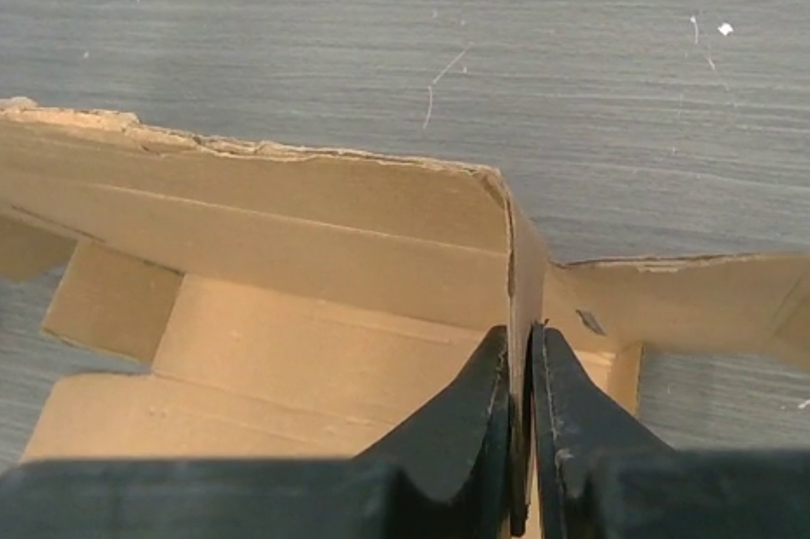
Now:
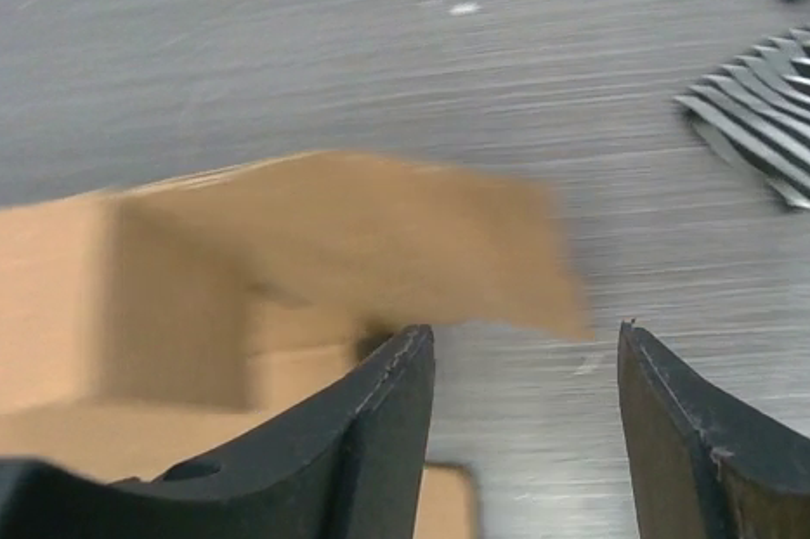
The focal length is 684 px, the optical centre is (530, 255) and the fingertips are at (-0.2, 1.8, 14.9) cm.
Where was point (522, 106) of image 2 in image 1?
[778, 129]
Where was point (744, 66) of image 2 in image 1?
out of view
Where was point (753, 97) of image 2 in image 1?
out of view
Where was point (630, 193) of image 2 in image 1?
out of view
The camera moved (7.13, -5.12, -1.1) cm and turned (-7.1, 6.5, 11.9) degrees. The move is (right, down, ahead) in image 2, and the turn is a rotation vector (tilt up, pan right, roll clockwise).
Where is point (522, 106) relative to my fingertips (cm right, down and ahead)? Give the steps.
In image 1: (778, 129)
Lens distortion: small
With the camera's turn undone = (778, 129) rotated by (7.1, -6.5, -11.9) degrees = (661, 4)
Shift in x = 661 - 522 = 139 px
Pixels from centre = 661 - 530 = 131 px
Depth = (focal length * move right - pixels from centre * move ahead) / shift = (684 * 7.13 - 131 * (-1.1)) / 139 = (4876.92 - (-144.1)) / 139 = 5021.02 / 139 = 36.1 cm
Right of the camera = (x - centre x) * depth / focal length = (522 - 530) * 36.1 / 684 = -0.4 cm
Down from the camera = (y - centre y) * depth / focal length = (106 - 255) * 36.1 / 684 = -7.9 cm
From the fingertips = (right, down, depth) - fingertips = (-0.4, -7.9, 36.1) - (-0.2, 1.8, 14.9) = (-0.2, -9.7, 21.2) cm
Is that point where the fingertips would close? no
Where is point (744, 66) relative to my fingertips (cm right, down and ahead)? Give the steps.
In image 1: out of view, so can't triangulate
Estimated depth ≈ 35.1 cm
Right of the camera ≈ 11.1 cm
Down from the camera ≈ -9.8 cm
From the fingertips = (right, down, depth) - fingertips = (11.1, -9.8, 35.1) - (-0.2, 1.8, 14.9) = (11.3, -11.6, 20.2) cm
Is that point where the fingertips would close? no
